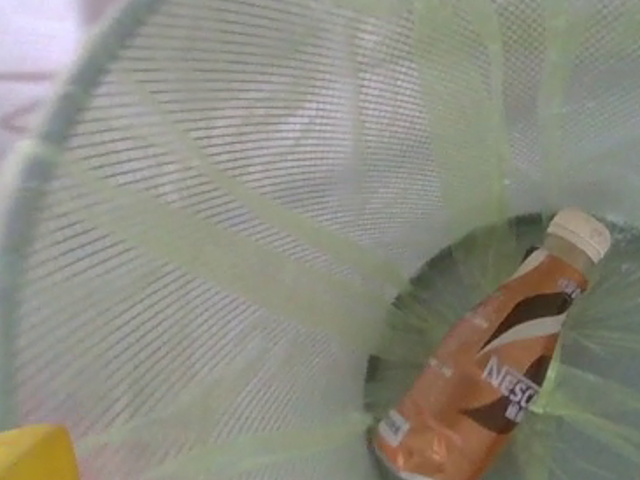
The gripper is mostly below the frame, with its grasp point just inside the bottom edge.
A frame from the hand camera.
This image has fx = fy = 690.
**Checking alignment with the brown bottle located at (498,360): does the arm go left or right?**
right

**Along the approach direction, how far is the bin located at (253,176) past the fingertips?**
16.4cm

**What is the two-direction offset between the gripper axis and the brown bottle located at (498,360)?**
6.6cm to the right and 14.0cm down

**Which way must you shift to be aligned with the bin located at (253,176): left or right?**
left

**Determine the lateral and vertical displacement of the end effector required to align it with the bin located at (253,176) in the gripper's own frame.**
4.1cm to the left and 2.7cm down

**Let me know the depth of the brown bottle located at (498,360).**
33.6cm

